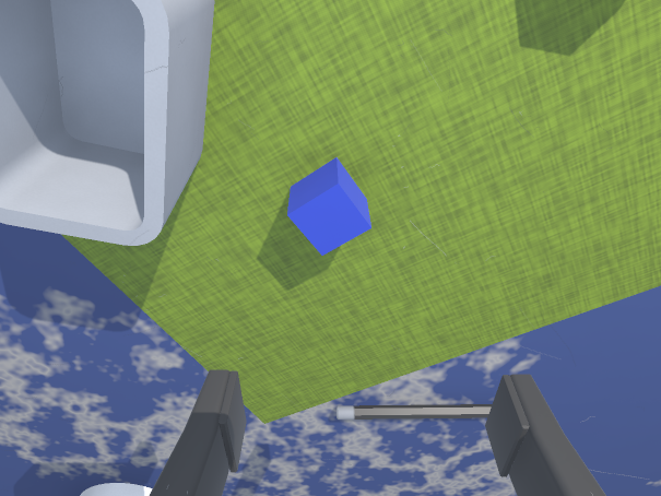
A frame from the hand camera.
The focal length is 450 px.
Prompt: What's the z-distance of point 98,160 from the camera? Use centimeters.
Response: 19.9 cm

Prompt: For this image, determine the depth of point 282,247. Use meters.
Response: 0.249 m

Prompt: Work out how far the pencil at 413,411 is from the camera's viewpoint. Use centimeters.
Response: 32.6 cm

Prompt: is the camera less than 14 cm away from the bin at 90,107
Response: no

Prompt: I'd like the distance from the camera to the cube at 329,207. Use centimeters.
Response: 20.3 cm

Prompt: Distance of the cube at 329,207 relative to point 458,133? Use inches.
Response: 2.8 in

